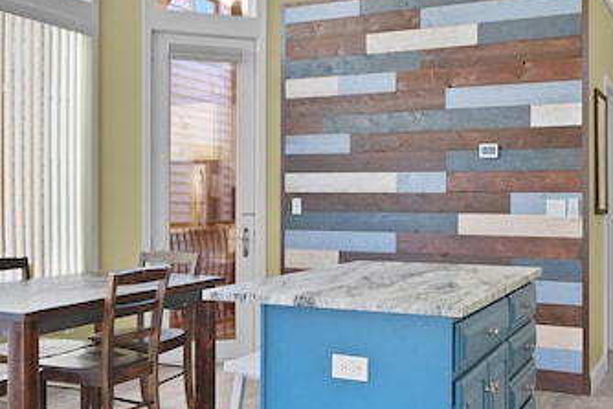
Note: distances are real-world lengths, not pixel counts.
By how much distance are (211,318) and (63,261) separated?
1.41 meters

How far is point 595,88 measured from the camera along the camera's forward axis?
16.3 feet

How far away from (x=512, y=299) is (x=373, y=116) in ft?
8.40

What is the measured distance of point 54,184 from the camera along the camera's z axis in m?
4.90

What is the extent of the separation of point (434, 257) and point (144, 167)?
6.61 feet

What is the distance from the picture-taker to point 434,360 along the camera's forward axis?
2.20 m

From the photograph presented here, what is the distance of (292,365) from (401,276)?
2.23 feet

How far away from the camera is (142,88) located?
528cm

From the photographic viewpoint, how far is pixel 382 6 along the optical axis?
5.23 m

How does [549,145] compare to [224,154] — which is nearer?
[549,145]

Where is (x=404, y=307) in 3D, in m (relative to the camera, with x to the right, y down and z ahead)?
(0.27, 0.28, 2.18)

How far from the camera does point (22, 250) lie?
471 centimetres

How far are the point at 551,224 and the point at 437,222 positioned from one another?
70 cm

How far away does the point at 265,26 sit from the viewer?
18.4ft

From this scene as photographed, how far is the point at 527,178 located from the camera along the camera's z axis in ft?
15.8

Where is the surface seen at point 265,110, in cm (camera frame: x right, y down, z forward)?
(-30, -67, 565)

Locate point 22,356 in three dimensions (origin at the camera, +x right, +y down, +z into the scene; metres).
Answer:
(-1.05, 0.56, 2.90)

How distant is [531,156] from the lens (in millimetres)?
4801

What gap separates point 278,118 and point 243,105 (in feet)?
0.89

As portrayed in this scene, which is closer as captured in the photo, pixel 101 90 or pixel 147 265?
pixel 147 265
